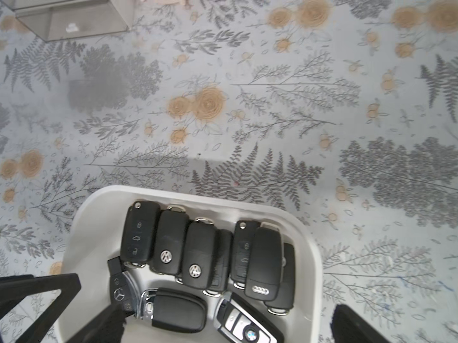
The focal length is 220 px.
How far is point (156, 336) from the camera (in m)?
0.251
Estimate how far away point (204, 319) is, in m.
0.242
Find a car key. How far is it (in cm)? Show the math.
Pixel: (179, 314)
Edge pixels: (140, 303), (206, 317)
Size in pixels = sqrt((206 - 140)^2 + (317 - 303)^2) = 67 px
True size: about 8.1 cm
Distance = focal length * true size / size in pixels = 220 * 8.1 / 67 = 26.6 cm
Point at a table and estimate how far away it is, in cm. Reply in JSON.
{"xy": [98, 90], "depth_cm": 32.4}
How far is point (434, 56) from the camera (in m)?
0.245
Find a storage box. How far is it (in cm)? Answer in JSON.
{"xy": [311, 268], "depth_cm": 18.7}
